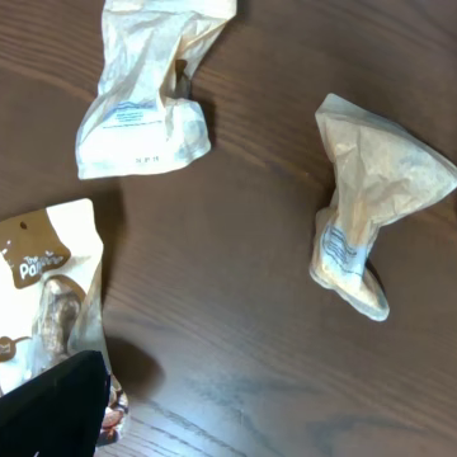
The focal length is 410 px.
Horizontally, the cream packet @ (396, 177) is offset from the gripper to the right.
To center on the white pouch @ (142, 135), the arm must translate left.
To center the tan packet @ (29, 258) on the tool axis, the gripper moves 22.1cm to the left and 12.0cm down.
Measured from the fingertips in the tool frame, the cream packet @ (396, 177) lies 12.0cm to the right, 5.3cm down and 29.6cm forward.
